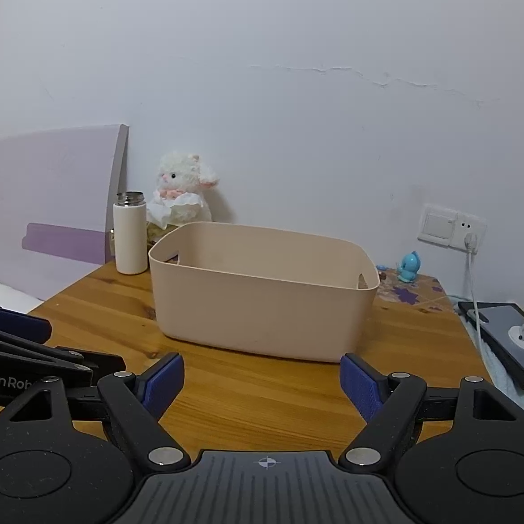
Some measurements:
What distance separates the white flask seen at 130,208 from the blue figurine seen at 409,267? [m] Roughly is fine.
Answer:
Looks like 0.60m.
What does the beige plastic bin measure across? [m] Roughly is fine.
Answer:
Something like 0.27m.
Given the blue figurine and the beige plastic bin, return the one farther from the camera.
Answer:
The blue figurine is farther.
